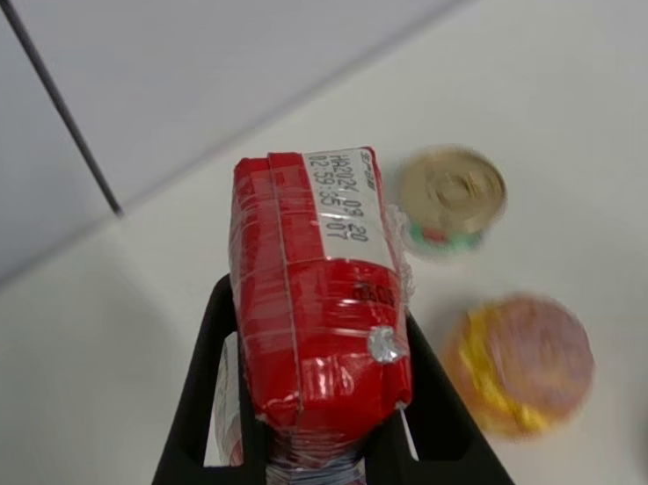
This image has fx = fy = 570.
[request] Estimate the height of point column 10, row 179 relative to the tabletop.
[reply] Around 65 millimetres.
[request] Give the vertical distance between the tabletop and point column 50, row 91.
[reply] Around 104 millimetres.
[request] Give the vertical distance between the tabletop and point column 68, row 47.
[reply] Around 121 millimetres.
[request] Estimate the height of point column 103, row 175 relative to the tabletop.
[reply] Around 31 millimetres.
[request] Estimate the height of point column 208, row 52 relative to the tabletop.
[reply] Around 74 millimetres.
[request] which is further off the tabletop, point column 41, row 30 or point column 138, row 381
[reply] Point column 41, row 30.
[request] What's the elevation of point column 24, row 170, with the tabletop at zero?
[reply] Around 66 millimetres.
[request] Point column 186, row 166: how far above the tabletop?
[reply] Around 0 millimetres.
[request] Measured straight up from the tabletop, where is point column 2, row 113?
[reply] Around 106 millimetres.
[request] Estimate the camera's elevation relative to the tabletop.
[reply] Around 323 millimetres.
